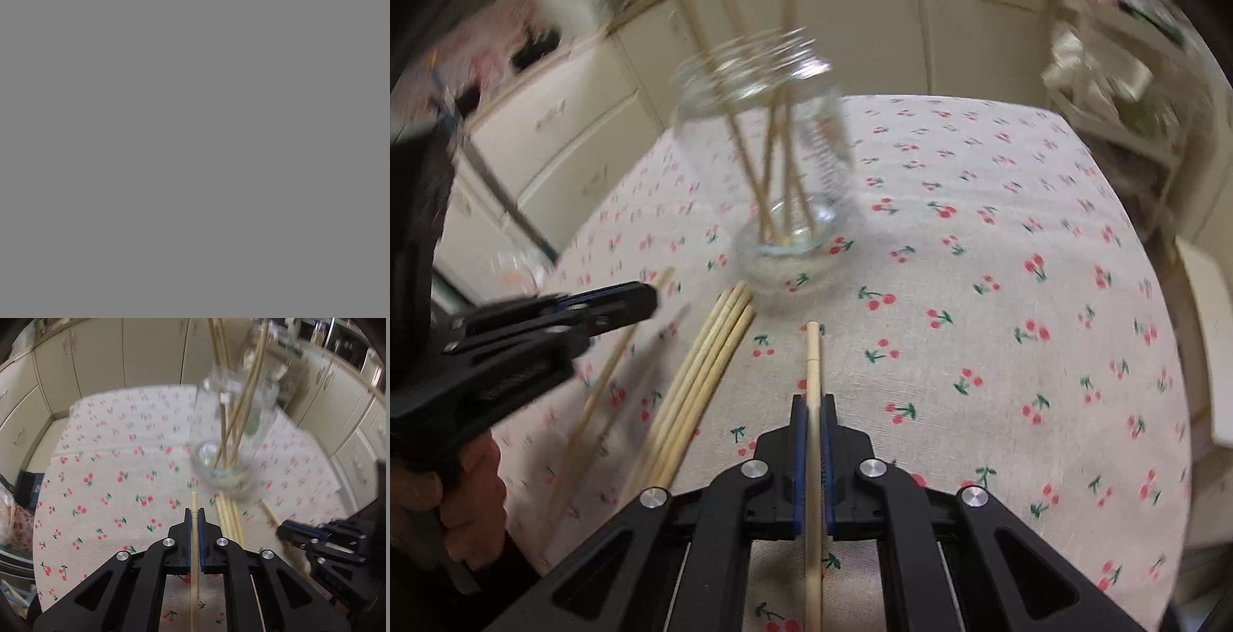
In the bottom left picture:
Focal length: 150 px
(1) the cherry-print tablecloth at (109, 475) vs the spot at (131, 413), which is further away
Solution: In terms of distance to the camera, between the cherry-print tablecloth at (109, 475) and the spot at (131, 413) the larger belongs to the spot at (131, 413).
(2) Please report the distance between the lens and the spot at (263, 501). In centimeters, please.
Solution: The spot at (263, 501) is at a depth of 17.1 centimeters.
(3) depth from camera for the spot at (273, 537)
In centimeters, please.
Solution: The z-distance from the camera to the spot at (273, 537) is 14.4 centimeters.
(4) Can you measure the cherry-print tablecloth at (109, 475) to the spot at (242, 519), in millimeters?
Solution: The 3D distance between the cherry-print tablecloth at (109, 475) and the spot at (242, 519) comes to 165 millimeters.
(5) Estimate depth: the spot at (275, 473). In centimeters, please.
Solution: In camera coordinates, the spot at (275, 473) has a depth of 20.0 centimeters.
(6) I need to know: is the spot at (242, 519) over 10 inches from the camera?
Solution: no
